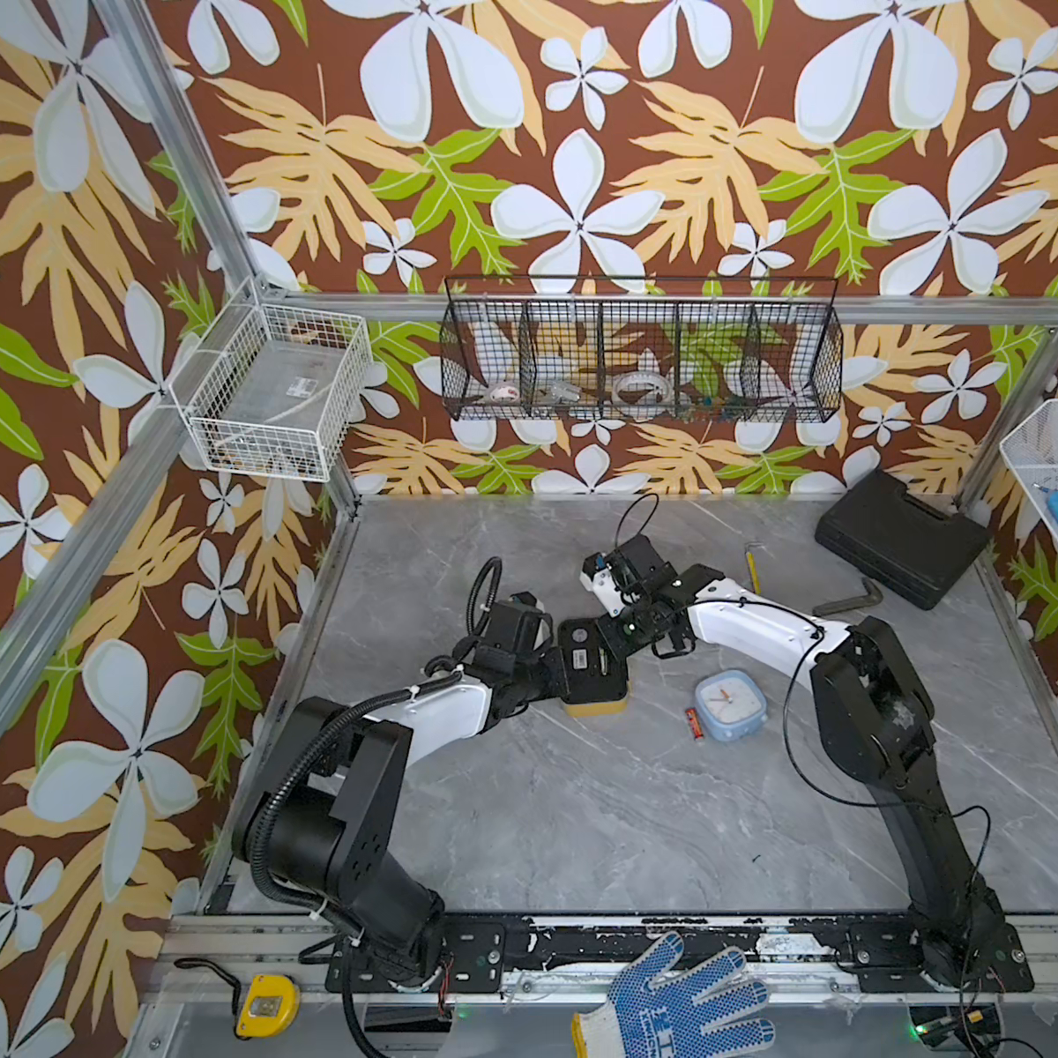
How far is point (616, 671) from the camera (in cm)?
96.2
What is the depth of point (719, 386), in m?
1.085
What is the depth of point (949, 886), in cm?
63.2
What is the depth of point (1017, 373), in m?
1.051
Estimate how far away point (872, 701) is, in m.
0.601
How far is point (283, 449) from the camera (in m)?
0.790
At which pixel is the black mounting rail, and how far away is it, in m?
(801, 952), 0.769 m
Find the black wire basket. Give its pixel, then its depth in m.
(609, 345), 0.984 m
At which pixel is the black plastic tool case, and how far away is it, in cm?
(921, 548), 110.4 cm
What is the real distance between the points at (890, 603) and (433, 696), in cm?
79.0
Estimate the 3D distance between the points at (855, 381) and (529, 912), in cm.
92.6
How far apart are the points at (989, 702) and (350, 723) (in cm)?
89.6
